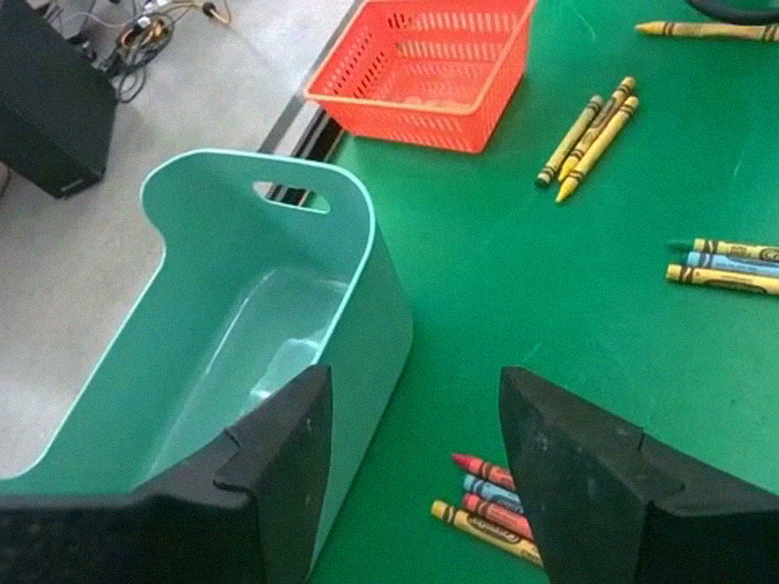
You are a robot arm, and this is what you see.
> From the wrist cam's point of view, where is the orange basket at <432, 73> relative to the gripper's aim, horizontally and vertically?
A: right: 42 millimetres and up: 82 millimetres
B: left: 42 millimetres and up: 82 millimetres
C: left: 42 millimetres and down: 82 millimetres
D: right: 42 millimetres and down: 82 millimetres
A
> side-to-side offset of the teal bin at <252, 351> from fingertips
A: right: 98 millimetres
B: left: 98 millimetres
B
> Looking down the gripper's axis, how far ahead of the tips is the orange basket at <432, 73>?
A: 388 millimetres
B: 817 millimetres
A
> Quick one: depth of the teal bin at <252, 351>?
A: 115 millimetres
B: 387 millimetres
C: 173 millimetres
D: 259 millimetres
B
